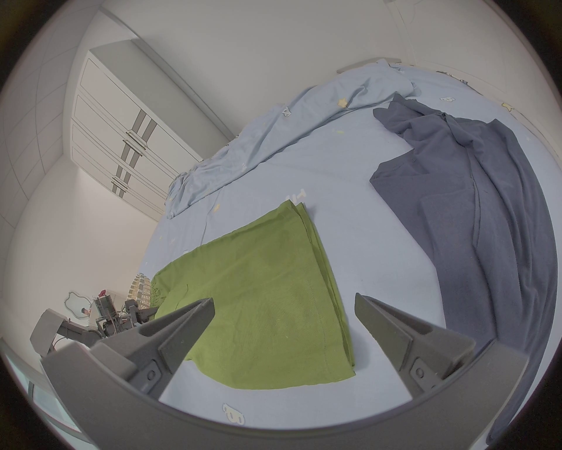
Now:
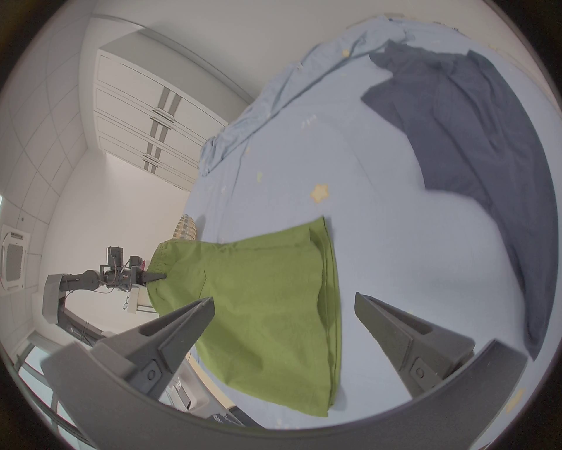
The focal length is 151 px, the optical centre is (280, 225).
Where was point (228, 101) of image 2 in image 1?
[206, 134]
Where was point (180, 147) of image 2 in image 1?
[150, 176]
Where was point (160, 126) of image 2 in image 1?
[132, 150]
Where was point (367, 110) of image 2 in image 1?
[378, 201]
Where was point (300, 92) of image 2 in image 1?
[284, 145]
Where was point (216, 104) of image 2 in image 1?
[192, 136]
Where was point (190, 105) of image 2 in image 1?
[164, 134]
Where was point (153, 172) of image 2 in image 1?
[121, 196]
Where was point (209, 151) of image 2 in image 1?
[177, 190]
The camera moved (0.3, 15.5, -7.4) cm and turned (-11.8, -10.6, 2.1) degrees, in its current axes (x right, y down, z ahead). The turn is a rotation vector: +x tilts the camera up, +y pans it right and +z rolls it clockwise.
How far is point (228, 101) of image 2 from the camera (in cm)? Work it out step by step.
Same point in image 1: (206, 134)
Lens distortion: too large to triangulate
Estimated depth ≈ 115.1 cm
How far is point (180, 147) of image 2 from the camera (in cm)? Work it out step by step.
Same point in image 1: (150, 176)
Lens distortion: too large to triangulate
Estimated depth ≈ 137.7 cm
